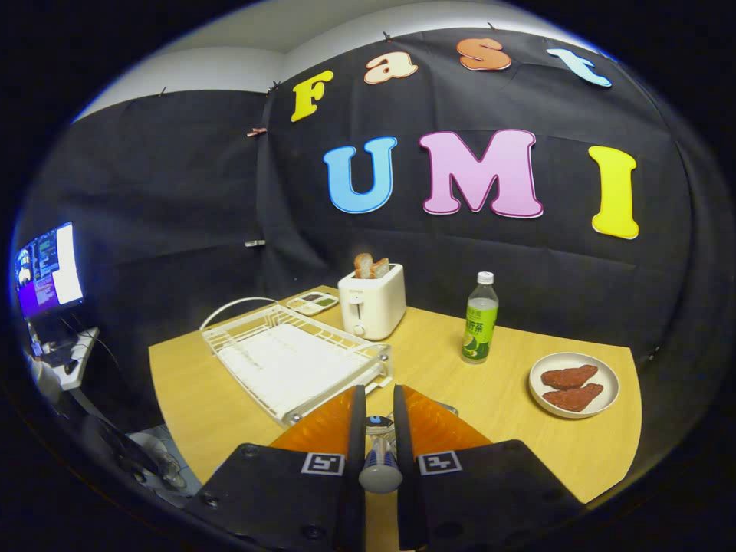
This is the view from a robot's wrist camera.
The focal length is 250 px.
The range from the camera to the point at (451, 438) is 7.6 cm.
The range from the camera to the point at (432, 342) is 56.6 cm.
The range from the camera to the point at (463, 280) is 70.6 cm.
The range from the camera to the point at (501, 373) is 40.2 cm.
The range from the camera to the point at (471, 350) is 44.7 cm.
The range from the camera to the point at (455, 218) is 66.9 cm.
